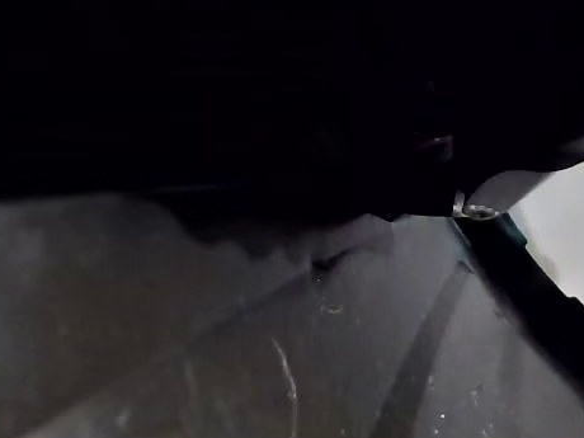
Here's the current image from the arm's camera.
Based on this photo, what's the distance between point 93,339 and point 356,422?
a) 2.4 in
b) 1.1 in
a)
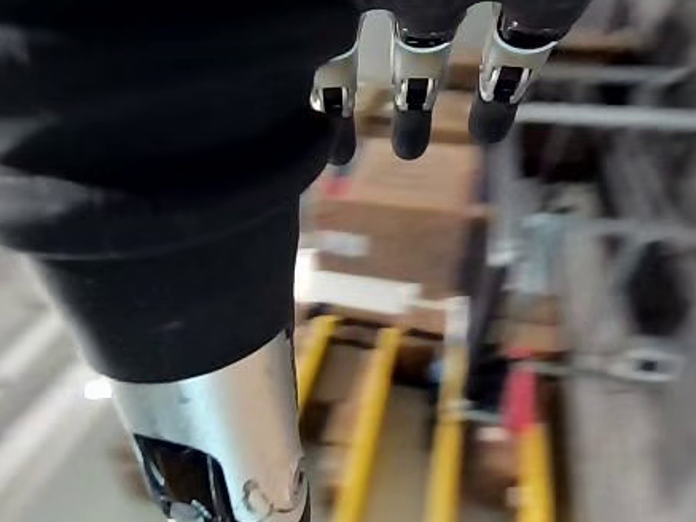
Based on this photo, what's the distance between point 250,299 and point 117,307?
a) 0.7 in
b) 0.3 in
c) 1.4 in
a)
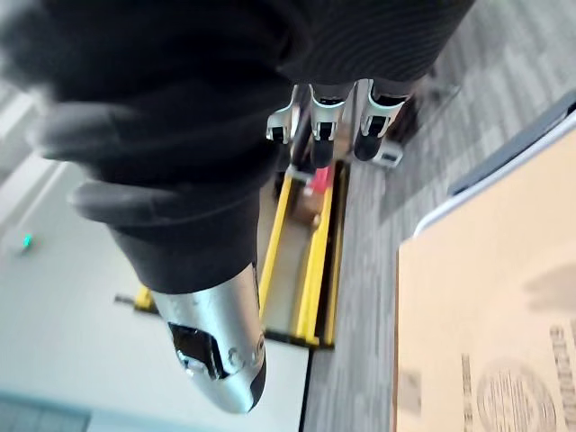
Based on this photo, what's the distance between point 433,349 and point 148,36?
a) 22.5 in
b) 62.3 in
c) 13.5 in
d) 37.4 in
c)
